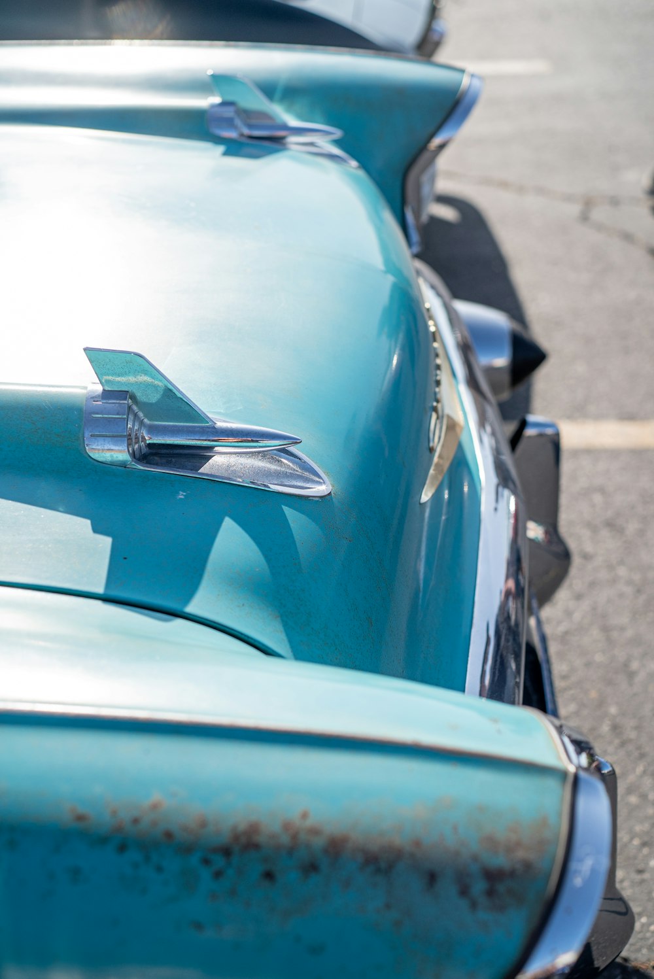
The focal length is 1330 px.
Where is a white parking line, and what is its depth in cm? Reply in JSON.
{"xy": [509, 67], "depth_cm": 434.8}
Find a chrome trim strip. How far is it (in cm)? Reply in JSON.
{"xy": [494, 524], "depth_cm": 165.8}
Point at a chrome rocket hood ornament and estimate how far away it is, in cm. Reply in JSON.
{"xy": [184, 433], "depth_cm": 143.3}
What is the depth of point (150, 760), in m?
1.236
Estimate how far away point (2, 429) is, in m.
1.432
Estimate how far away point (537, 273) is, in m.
3.021
